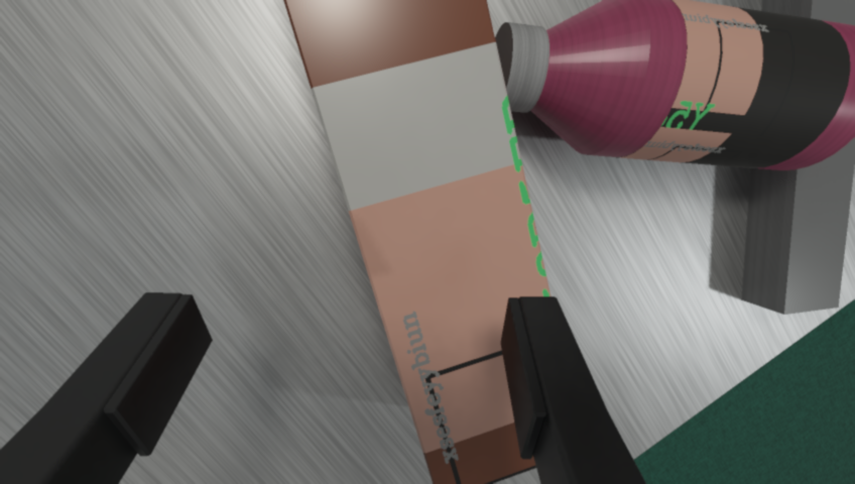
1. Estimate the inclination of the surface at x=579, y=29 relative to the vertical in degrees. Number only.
42
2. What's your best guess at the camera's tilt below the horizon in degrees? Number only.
77
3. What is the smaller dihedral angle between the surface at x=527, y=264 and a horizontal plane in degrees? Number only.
0
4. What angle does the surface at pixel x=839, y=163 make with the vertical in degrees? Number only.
90
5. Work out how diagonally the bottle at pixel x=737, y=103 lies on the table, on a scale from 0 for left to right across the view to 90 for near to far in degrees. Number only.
4
